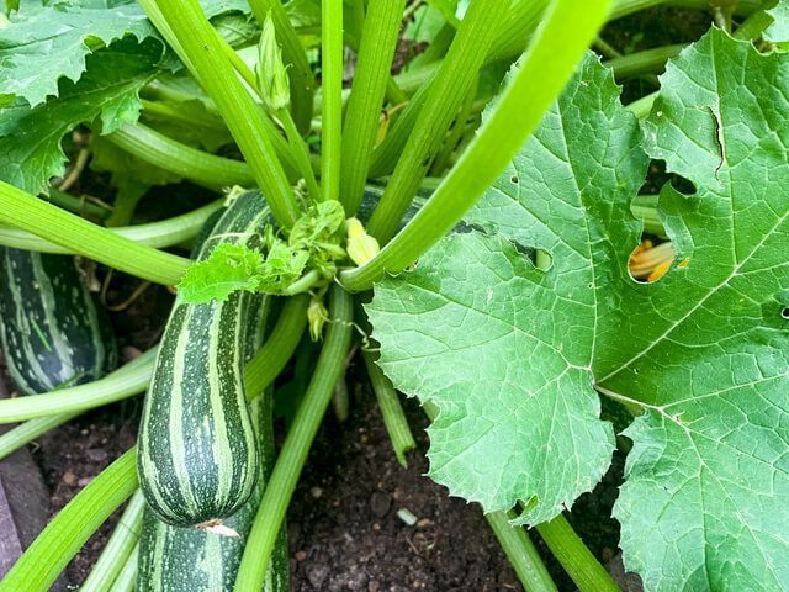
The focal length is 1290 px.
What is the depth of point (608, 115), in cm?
74.5
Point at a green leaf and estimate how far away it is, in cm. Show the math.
Pixel: (523, 312)
Edge pixels: (471, 497), (589, 57)
Size in the image = sqrt((589 - 471)^2 + (497 - 57)^2) = 456 px
Physical size ≈ 26.2 cm
Depth = focal length * physical size / size in the image = 1290 * 26.2 / 456 = 74.1 cm
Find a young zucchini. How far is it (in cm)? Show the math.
Pixel: (204, 397)
Edge pixels: (184, 526), (241, 195)
Size in the image = sqrt((241 - 184)^2 + (526 - 195)^2) = 336 px
Physical size ≈ 20.8 cm
Depth = focal length * physical size / size in the image = 1290 * 20.8 / 336 = 79.9 cm
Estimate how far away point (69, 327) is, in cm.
102.2
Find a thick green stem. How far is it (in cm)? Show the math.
Pixel: (297, 444)
Edge pixels: (245, 587), (349, 296)
Size in the image = sqrt((349 - 245)^2 + (587 - 296)^2) = 309 px
Physical size ≈ 21.0 cm
Depth = focal length * physical size / size in the image = 1290 * 21.0 / 309 = 87.7 cm
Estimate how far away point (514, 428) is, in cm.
72.5
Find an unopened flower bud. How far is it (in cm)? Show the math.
Pixel: (271, 70)
Edge pixels: (266, 17), (277, 110)
Size in the image = sqrt((277 - 266)^2 + (110 - 17)^2) = 94 px
Physical size ≈ 5.7 cm
Depth = focal length * physical size / size in the image = 1290 * 5.7 / 94 = 78.2 cm
